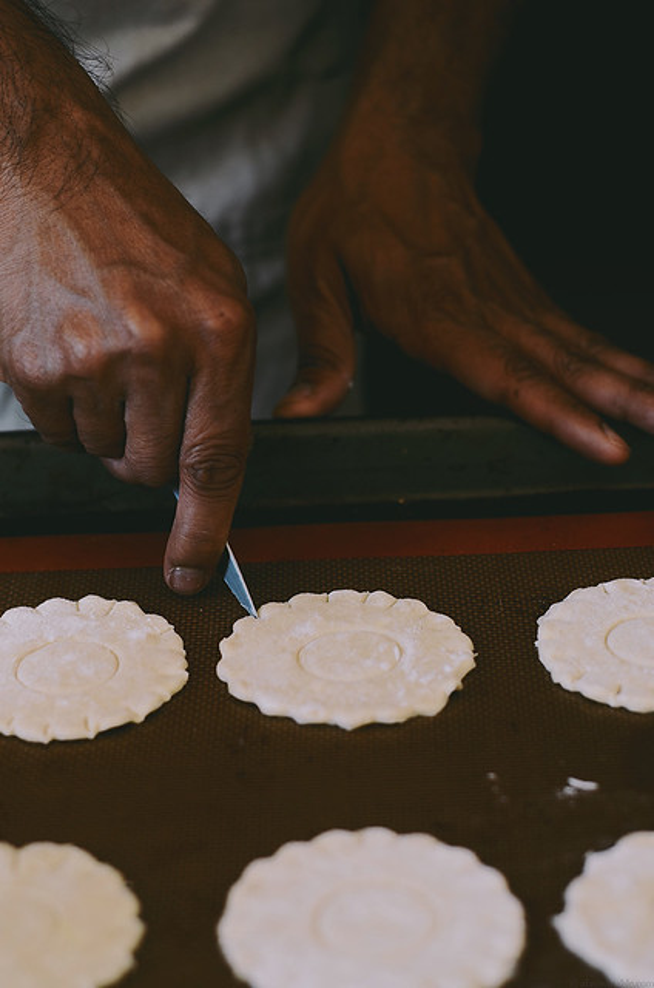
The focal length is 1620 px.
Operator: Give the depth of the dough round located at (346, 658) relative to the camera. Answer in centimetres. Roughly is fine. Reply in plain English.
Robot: Somewhere near 55cm.
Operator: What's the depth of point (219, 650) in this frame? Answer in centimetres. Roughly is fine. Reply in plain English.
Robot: Estimated at 56cm.
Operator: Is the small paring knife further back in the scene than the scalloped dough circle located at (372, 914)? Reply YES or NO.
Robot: YES.
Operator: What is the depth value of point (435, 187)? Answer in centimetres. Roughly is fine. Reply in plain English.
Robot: I'd estimate 74cm.
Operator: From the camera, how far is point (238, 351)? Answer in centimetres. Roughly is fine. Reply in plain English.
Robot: About 53cm.
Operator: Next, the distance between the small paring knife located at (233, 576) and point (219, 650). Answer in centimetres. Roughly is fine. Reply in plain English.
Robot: roughly 3cm
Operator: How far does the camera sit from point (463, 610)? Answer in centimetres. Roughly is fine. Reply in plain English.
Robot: Maybe 58cm.
